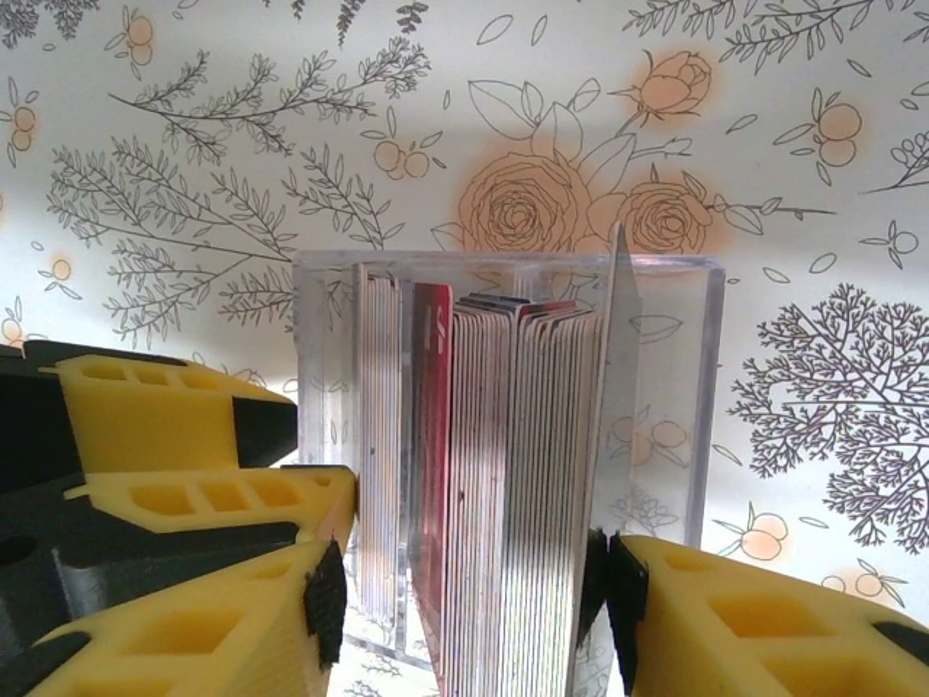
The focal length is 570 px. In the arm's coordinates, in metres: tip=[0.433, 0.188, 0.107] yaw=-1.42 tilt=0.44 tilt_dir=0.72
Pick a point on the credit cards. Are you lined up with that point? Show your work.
Credit cards: at (508, 481)
Where the gripper would land: (486, 544)
Gap right in the image ≈ 0.004 m
Gap up in the image ≈ 0.012 m
Image right, in the arm's axes = (cos(yaw), sin(yaw)) = (cos(-1.42), sin(-1.42)) = (0.150, -0.989)
Image up, in the arm's axes = (-sin(yaw), cos(yaw)) = (0.989, 0.150)
Move = gap right * image right + gap up * image up = 0.004 * (0.150, -0.989) + 0.012 * (0.989, 0.150) = (0.012, -0.002) m
Target = tip + move = (0.433, 0.188) + (0.012, -0.002) = (0.445, 0.186) m
Length of the move = sqrt(0.012^2 + (-0.002)^2) = 0.012 m
Lined up (within 0.02 m)? 0.012 < 0.02, so yes
